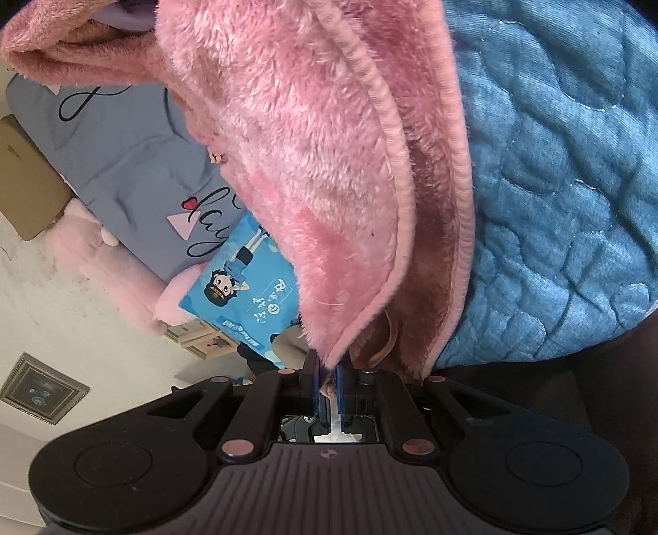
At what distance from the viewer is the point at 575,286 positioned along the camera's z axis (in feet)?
0.29

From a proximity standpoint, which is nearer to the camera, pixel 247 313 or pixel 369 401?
pixel 369 401

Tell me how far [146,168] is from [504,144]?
78.9 cm

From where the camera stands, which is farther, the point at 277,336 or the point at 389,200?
the point at 277,336

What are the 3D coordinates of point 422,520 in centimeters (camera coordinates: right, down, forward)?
(1.5, 3.7, 3.7)

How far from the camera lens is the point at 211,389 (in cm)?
7.9

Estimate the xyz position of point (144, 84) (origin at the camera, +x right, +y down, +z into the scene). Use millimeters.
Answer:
(-408, -442, 470)

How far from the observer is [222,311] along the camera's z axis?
2.811 ft

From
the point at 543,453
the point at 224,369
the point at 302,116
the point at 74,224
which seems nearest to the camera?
the point at 543,453

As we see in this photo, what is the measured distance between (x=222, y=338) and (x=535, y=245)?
138.6cm

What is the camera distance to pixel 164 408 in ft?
0.22

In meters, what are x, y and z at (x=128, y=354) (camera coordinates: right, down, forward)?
(-0.926, 0.306, 1.163)

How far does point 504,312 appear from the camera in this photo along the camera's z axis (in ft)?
0.42

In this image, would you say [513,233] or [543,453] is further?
[513,233]

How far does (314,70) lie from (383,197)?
44 mm

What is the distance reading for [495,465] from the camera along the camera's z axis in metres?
0.05

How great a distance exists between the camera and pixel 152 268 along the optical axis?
854mm

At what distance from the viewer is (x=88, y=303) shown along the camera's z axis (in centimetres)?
90.3

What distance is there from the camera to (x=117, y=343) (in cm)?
109.7

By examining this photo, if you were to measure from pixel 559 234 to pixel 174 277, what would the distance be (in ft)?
3.32

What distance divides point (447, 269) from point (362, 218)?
4.4cm

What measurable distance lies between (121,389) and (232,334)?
38.27 inches

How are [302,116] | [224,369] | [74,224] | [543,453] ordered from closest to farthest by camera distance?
[543,453] → [302,116] → [74,224] → [224,369]
